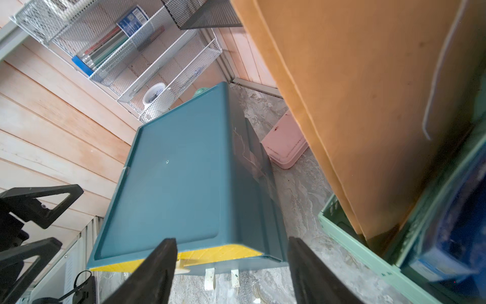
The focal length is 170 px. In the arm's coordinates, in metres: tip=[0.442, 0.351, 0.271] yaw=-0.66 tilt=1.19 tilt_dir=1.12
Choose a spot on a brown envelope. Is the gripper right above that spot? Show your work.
Brown envelope: at (367, 104)
Going straight down, the gripper lands at: (254, 255)
Error right in the picture ≈ 0.096 m
Error up in the picture ≈ 0.076 m
Picture right, in the arm's axes = (cos(yaw), sin(yaw)) = (cos(-0.66), sin(-0.66)) = (0.790, -0.613)
Picture up, in the arm's axes = (-sin(yaw), cos(yaw)) = (0.613, 0.790)
Move = error right × picture right + error up × picture up = 0.096 × (0.790, -0.613) + 0.076 × (0.613, 0.790) = (0.122, 0.001) m
Goal = tip + move = (0.442, 0.351) + (0.122, 0.001) = (0.564, 0.352) m
Distance to move = √(0.122² + 0.001²) = 0.122 m
Lined up (within 0.02 m)? 0.122 ≥ 0.02, so no
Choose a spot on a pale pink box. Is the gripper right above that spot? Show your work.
Pale pink box: at (285, 144)
Going straight down, the gripper lands at: (254, 255)
Error right in the picture ≈ 0.019 m
Error up in the picture ≈ 0.228 m
Picture right, in the arm's axes = (cos(yaw), sin(yaw)) = (cos(-0.66), sin(-0.66)) = (0.790, -0.613)
Picture up, in the arm's axes = (-sin(yaw), cos(yaw)) = (0.613, 0.790)
Move = error right × picture right + error up × picture up = 0.019 × (0.790, -0.613) + 0.228 × (0.613, 0.790) = (0.155, 0.168) m
Goal = tip + move = (0.442, 0.351) + (0.155, 0.168) = (0.597, 0.519) m
Distance to move = √(0.155² + 0.168²) = 0.229 m
Lined up (within 0.02 m)? 0.229 ≥ 0.02, so no
